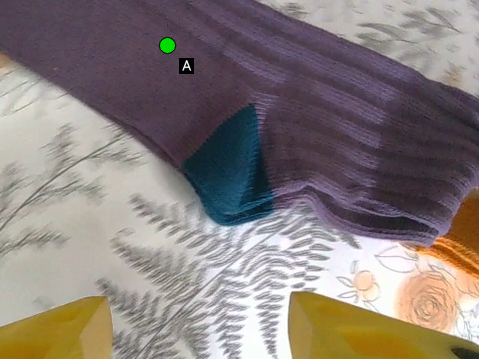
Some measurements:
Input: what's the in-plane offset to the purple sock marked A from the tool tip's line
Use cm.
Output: 1.2 left, 4.9 up
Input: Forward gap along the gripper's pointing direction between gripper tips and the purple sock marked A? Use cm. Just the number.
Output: 10.6
